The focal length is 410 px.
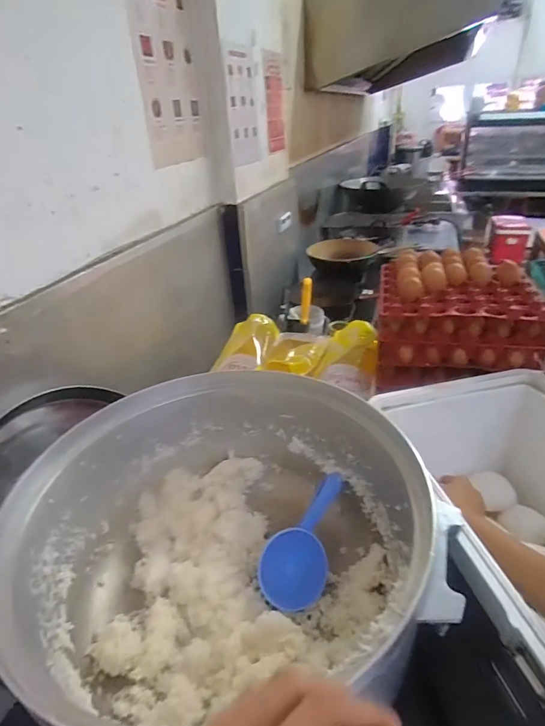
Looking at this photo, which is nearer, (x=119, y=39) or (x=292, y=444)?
(x=292, y=444)

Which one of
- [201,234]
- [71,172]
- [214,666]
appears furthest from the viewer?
[201,234]

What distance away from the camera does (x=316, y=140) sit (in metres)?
2.274

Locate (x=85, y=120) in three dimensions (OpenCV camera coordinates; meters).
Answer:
(-0.339, -0.440, 0.745)

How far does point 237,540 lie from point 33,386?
415 mm

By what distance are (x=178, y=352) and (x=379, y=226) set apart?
5.855ft

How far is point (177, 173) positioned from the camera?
1022 millimetres

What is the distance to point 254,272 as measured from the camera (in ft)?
4.360

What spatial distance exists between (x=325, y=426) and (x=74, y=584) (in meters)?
0.400

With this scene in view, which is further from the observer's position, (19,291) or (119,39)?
(119,39)

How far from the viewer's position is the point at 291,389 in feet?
2.104

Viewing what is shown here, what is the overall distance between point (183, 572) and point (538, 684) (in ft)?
1.353

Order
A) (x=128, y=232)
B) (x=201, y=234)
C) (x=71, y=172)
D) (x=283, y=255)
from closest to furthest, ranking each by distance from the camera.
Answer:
(x=71, y=172) < (x=128, y=232) < (x=201, y=234) < (x=283, y=255)

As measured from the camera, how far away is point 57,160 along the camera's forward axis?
695 mm

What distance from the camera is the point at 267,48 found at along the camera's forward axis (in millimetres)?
1292

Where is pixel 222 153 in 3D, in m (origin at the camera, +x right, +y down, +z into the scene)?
(-0.142, -0.604, 1.180)

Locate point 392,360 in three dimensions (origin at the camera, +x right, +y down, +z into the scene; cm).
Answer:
(22.9, -0.4, 78.6)

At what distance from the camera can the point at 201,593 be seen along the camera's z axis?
0.534 m

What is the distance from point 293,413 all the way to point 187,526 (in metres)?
0.241

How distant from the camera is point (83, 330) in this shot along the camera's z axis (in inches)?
29.25

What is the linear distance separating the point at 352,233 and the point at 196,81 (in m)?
1.421

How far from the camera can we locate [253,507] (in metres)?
0.721

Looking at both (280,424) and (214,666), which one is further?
(280,424)
